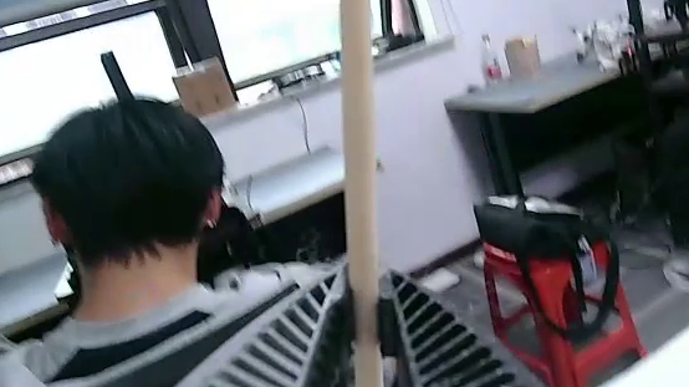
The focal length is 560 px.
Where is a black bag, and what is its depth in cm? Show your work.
Position in the image: (535, 229)
Endpoints: (518, 201), (607, 319)
Apparent span = √((607 − 518)² + (319 − 201)²) = 148 px
True span ≈ 38.9 cm
Distance from the camera = focal length × true span / apparent span = 560 × 38.9 / 148 = 147.2 cm
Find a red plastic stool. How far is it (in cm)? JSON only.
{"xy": [566, 365], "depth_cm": 151.2}
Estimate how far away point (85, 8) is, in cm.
204.4
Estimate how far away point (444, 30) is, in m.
2.505
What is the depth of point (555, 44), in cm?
274.0
